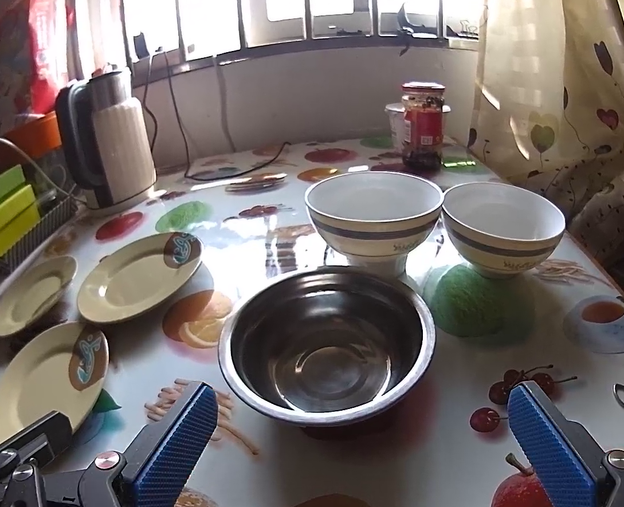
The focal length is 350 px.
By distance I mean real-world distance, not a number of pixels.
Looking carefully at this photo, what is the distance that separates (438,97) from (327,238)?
13.35 inches

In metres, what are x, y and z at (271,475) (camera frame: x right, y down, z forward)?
(-0.026, 0.119, 0.164)

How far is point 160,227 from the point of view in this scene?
0.452 m

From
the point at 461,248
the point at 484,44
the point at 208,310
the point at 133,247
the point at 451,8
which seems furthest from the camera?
the point at 451,8

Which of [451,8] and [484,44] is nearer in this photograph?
[484,44]

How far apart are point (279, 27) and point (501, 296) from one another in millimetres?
738

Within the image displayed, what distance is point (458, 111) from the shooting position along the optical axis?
68.8 centimetres

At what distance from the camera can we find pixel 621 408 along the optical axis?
14.4 centimetres

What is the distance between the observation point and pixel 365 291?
238 mm

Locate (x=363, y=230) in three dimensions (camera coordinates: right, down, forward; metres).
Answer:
(0.035, -0.016, 0.238)

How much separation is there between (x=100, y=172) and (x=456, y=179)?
56.1cm

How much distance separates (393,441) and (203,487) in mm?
112

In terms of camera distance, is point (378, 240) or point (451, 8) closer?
point (378, 240)

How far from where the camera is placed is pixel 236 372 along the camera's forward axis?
18.5 cm

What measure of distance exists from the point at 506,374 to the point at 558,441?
15.1 cm

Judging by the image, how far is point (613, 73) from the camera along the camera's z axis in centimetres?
37.5

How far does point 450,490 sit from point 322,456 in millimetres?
72

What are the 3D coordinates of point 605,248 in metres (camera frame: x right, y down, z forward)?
(0.513, -0.021, 0.461)

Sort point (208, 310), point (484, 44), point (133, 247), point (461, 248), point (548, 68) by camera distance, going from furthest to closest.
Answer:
point (484, 44) > point (548, 68) > point (133, 247) > point (208, 310) > point (461, 248)

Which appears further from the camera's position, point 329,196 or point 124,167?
point 124,167

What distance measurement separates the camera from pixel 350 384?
20.9 centimetres

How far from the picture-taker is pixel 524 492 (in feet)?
0.411

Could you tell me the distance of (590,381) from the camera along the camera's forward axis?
170mm
